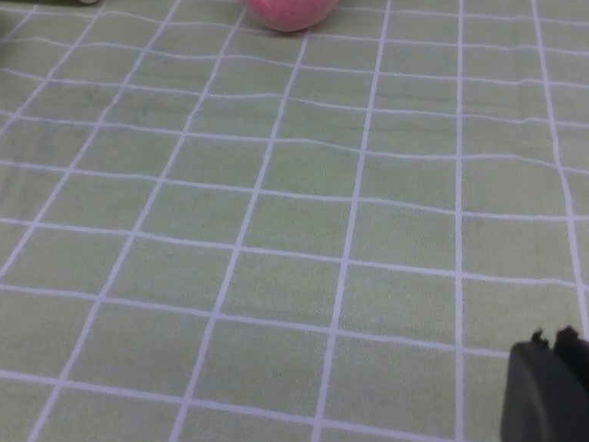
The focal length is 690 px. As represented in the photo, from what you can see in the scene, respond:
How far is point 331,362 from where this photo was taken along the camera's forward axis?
10.26 inches

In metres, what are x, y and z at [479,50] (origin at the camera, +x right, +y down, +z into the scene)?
(0.112, -0.104, 0.425)

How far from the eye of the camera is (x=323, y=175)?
341 mm

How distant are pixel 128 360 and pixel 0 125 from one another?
184 mm

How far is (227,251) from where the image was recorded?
0.999 ft

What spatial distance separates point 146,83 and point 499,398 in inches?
10.48

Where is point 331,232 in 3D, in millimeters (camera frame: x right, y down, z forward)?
(17, 5, 312)

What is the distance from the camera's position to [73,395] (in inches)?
9.93

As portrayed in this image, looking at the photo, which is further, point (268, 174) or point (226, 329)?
point (268, 174)

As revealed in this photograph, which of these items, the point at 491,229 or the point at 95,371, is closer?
the point at 95,371

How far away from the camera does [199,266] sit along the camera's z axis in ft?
0.977

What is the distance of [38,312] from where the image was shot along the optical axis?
11.07 inches

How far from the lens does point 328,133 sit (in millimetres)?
367

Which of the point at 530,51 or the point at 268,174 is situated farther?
the point at 530,51

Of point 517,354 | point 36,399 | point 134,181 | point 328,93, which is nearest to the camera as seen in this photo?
point 517,354

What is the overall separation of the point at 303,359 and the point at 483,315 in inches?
2.92

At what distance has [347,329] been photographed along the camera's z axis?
0.891 ft

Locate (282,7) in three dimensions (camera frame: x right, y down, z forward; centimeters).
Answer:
(-0.7, -13.0, 42.2)

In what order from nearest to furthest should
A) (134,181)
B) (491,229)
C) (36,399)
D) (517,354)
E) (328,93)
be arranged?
(517,354)
(36,399)
(491,229)
(134,181)
(328,93)

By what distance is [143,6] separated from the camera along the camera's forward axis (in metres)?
0.478

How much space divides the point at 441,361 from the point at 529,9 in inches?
11.49

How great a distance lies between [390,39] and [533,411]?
37.5 cm

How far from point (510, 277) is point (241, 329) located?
11.4 cm
